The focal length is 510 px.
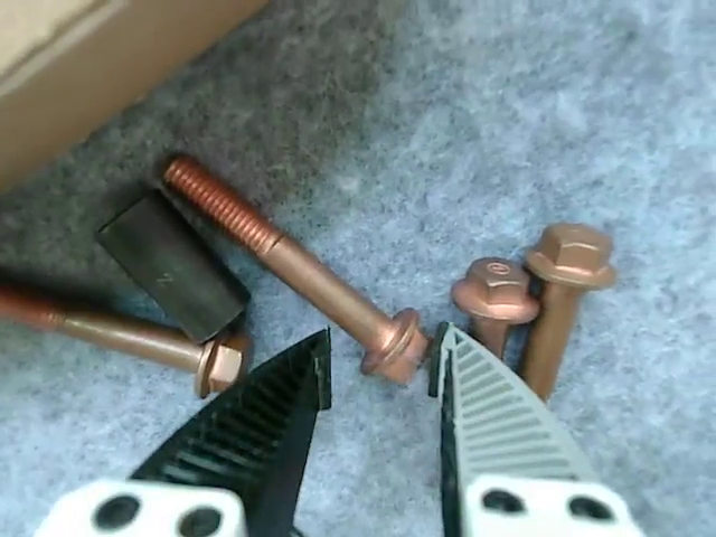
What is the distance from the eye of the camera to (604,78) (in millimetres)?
100

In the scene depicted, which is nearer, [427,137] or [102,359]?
[427,137]

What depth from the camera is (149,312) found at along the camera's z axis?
0.123 m

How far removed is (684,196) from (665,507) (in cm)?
9.4

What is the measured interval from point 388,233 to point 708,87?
70 mm

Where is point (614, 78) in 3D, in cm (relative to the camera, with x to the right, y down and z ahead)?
(5.2, -3.6, 10.0)

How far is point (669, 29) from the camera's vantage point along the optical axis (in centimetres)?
9.6

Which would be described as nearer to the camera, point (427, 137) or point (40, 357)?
point (427, 137)

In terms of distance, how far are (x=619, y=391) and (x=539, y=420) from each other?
0.179 feet

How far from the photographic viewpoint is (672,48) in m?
0.098

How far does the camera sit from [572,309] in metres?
0.113

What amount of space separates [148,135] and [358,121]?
4.3 centimetres

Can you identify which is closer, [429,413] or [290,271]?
[290,271]

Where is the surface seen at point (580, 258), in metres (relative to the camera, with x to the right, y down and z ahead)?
(0.047, -0.001, 0.105)

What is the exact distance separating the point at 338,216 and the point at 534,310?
47 mm

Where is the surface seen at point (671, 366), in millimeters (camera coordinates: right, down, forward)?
(81, 26, 128)

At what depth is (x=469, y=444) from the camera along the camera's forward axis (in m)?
0.087

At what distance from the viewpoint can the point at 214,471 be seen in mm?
83

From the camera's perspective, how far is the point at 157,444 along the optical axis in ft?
0.456

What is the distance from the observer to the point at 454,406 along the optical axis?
0.095 meters

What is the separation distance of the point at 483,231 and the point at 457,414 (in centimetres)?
4.2
